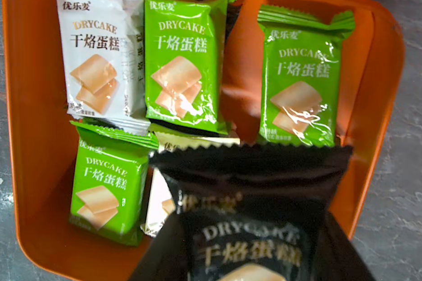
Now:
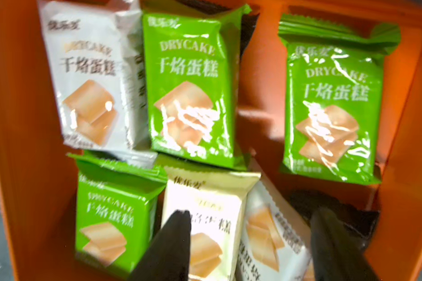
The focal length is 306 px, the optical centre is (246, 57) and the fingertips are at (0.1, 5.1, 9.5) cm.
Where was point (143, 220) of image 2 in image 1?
[134, 184]
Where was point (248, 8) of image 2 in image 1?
out of view
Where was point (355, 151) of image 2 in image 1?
[319, 121]
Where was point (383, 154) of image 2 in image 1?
[343, 127]
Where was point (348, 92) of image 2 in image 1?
[313, 70]
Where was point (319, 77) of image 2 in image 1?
[290, 57]
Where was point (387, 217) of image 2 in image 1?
[343, 177]
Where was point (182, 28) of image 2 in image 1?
[178, 11]
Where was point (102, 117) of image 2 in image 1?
[104, 88]
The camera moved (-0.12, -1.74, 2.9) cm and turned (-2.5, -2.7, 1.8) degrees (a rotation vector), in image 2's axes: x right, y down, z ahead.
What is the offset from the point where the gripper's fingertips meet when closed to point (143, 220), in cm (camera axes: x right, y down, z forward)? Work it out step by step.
Same point in image 1: (134, 184)
Lens distortion: small
Without the rotation = (134, 184) rotated by (2.5, 2.7, -1.8) degrees = (155, 170)
Disparity in y = 170 − 220 = -50 px
Pixels from centre = 170 − 57 = 113 px
Depth = (focal length × move down − pixels from centre × move ahead) ÷ disparity = (306 × (-1.74) − 113 × 2.9) ÷ (-50) = (-532.44 − 327.7) ÷ (-50) = -860.14 ÷ (-50) = 17.2 cm
Right of the camera ≈ -5.8 cm
Down from the camera ≈ 8.6 cm
Offset = (right, down, depth) − fingertips = (-5.8, 8.6, 17.2) − (0.1, 5.1, 9.5) = (-5.9, 3.5, 7.7) cm
Between the fingers? no
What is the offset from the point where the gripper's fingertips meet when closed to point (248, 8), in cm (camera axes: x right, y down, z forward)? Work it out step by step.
Same point in image 1: out of view, so can't triangulate
Estimated depth ≈ 14.7 cm
Right of the camera ≈ 0.1 cm
Down from the camera ≈ -2.2 cm
Offset = (right, down, depth) − fingertips = (0.1, -2.2, 14.7) − (0.1, 5.1, 9.5) = (0.0, -7.3, 5.2) cm
Between the fingers? no
